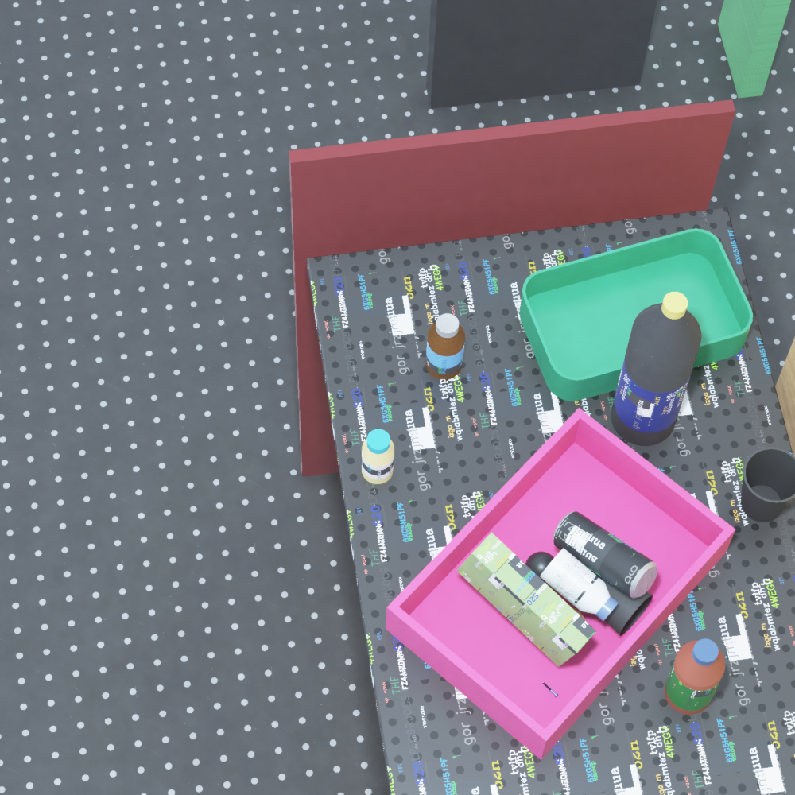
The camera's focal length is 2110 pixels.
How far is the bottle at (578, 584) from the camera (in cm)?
260.3
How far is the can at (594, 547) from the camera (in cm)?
265.6
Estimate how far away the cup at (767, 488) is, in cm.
279.4
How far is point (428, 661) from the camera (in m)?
2.685
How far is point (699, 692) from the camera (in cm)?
259.9
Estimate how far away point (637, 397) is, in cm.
273.6
